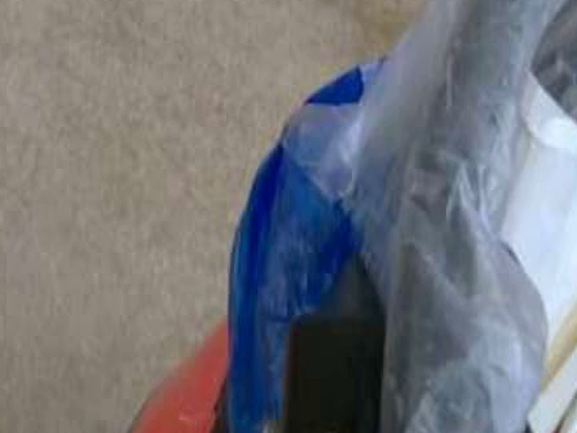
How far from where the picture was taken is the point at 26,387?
43.9cm

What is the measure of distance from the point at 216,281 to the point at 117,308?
0.271 ft

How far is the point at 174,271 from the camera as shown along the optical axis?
1.706ft

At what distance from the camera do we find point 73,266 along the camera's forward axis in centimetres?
48.9

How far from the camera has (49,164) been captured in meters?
0.519

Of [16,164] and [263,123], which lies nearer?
[16,164]

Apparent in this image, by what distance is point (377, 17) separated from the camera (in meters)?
0.752

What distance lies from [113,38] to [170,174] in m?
0.114

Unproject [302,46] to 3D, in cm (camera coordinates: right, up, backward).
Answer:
(1.7, 13.2, -68.5)

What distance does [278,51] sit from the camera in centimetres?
66.9

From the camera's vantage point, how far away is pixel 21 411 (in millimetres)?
431

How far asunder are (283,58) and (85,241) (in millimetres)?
260

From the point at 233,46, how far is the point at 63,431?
0.331 meters

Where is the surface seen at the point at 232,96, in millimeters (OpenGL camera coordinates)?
(-52, 85, -621)

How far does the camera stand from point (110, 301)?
488mm
